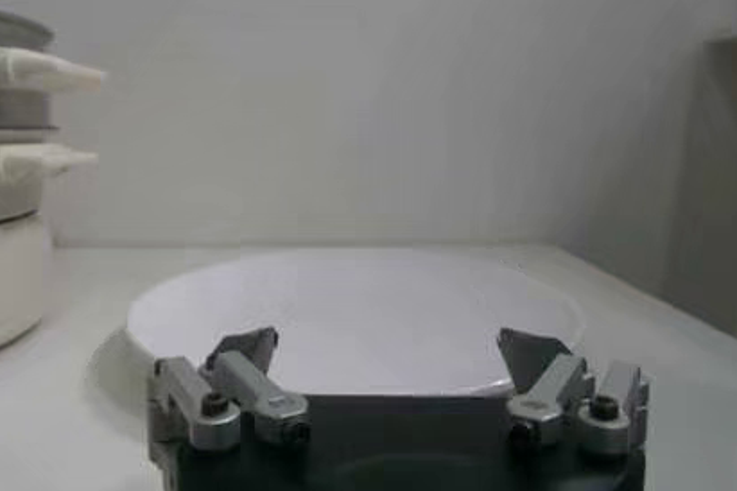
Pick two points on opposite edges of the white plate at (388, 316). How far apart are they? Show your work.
Actual span ~ 29.5 cm
Edge pixels: (128, 321), (583, 321)
Span in pixels = 583 - 128 = 455 px
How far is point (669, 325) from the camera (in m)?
0.48
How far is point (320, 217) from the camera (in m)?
0.77
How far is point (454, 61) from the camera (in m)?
0.76
